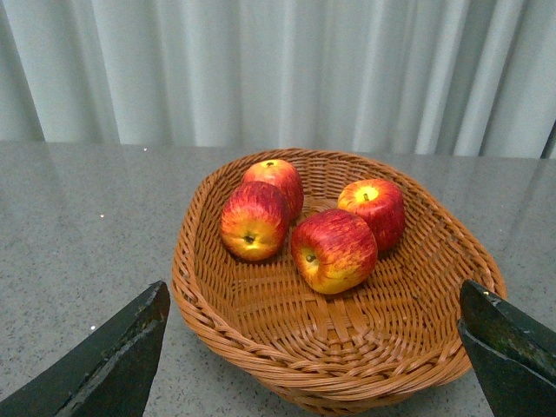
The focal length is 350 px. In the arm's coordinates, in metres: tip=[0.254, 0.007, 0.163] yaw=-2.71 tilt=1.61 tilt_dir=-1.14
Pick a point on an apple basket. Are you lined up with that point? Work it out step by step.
Apple basket: pixel (261, 348)
Going straight down, the gripper lands: below the image
Offset right in the image: about -0.015 m
Offset up in the image: about 0.049 m
Image right, in the arm's axes = (cos(yaw), sin(yaw)) = (cos(-2.71), sin(-2.71)) = (-0.908, -0.418)
Image up, in the arm's axes = (-sin(yaw), cos(yaw)) = (0.418, -0.908)
Move = offset right * image right + offset up * image up = -0.015 * (-0.908, -0.418) + 0.049 * (0.418, -0.908) = (0.034, -0.038) m
New position = tip + move = (0.254, 0.007) + (0.034, -0.038) = (0.288, -0.031) m
Length of the move = sqrt(0.034^2 + (-0.038)^2) = 0.051 m
Lined up (within 0.02 m)? 0.051 >= 0.02, so no
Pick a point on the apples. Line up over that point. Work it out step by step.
Apples: pixel (334, 250)
Going straight down, the gripper lands: below the image
Offset right in the image: about 0.037 m
Offset up in the image: about 0.140 m
Image right, in the arm's axes = (cos(yaw), sin(yaw)) = (cos(-2.71), sin(-2.71)) = (-0.908, -0.418)
Image up, in the arm's axes = (-sin(yaw), cos(yaw)) = (0.418, -0.908)
Move = offset right * image right + offset up * image up = 0.037 * (-0.908, -0.418) + 0.140 * (0.418, -0.908) = (0.025, -0.143) m
New position = tip + move = (0.254, 0.007) + (0.025, -0.143) = (0.279, -0.136) m
Length of the move = sqrt(0.025^2 + (-0.143)^2) = 0.145 m
Lined up before moving (within 0.02 m)? 0.145 >= 0.02, so no
